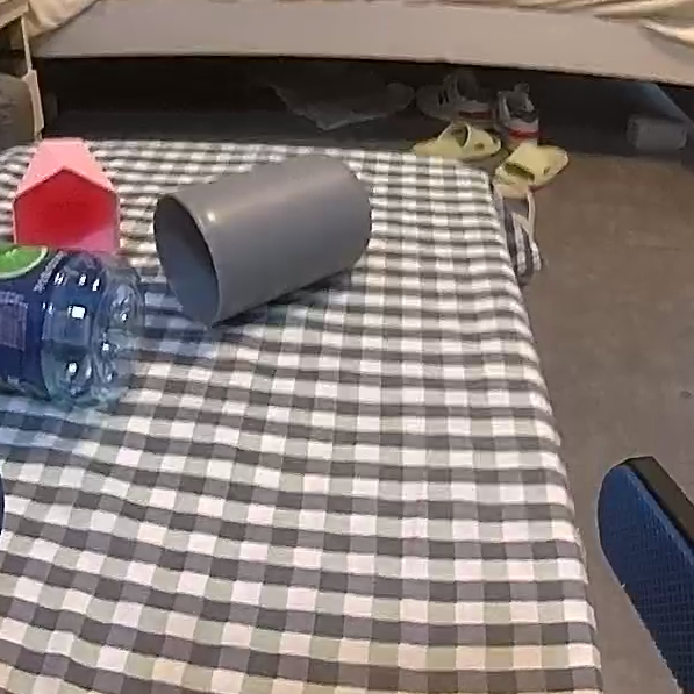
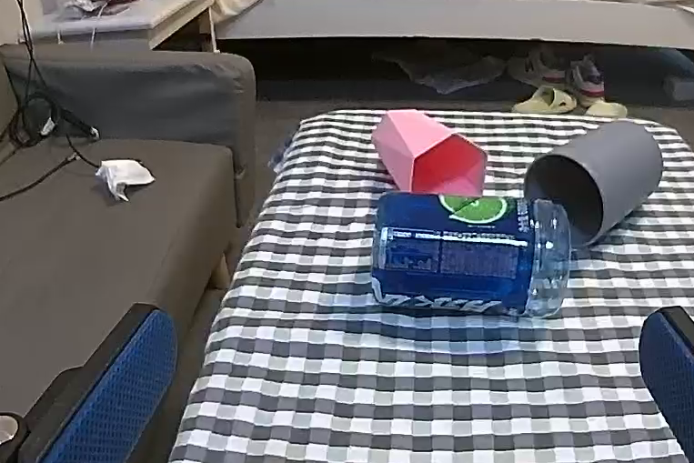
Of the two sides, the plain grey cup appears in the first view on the left.
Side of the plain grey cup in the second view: right.
